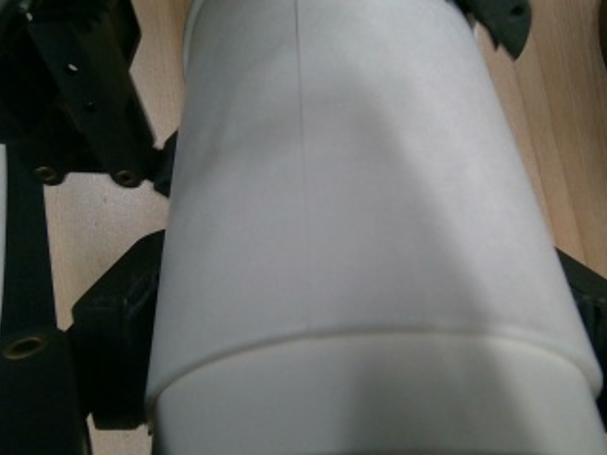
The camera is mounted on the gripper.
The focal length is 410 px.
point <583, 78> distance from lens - 17.8 cm
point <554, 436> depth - 4.5 cm
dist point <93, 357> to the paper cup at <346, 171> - 4.7 cm
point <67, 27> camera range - 8.3 cm
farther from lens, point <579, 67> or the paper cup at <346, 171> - Point <579, 67>
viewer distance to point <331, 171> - 5.5 cm
